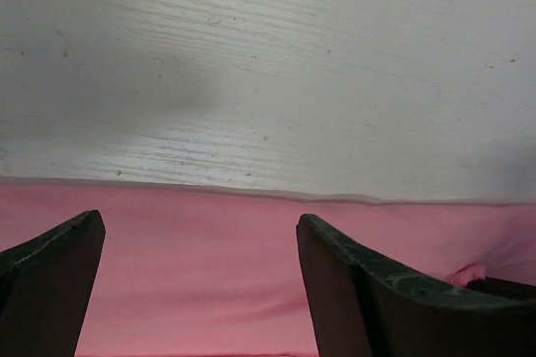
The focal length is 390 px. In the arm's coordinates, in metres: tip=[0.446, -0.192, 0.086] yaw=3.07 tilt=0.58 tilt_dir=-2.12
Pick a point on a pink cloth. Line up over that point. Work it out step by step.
Pink cloth: at (198, 324)
Where the gripper would land: (168, 166)
Gap right in the picture ≈ 0.015 m
Gap up in the picture ≈ -0.114 m
Picture right, in the arm's axes = (cos(yaw), sin(yaw)) = (cos(3.07), sin(3.07)) = (-0.997, 0.072)
Picture up, in the arm's axes = (-sin(yaw), cos(yaw)) = (-0.072, -0.997)
Move = gap right × picture right + gap up × picture up = 0.015 × (-0.997, 0.072) + (-0.114) × (-0.072, -0.997) = (-0.007, 0.115) m
New position = tip + move = (0.446, -0.192) + (-0.007, 0.115) = (0.439, -0.077) m
Distance to move = √((-0.007)² + 0.115²) = 0.115 m
Already lined up (within 0.02 m)? 0.115 ≥ 0.02, so no
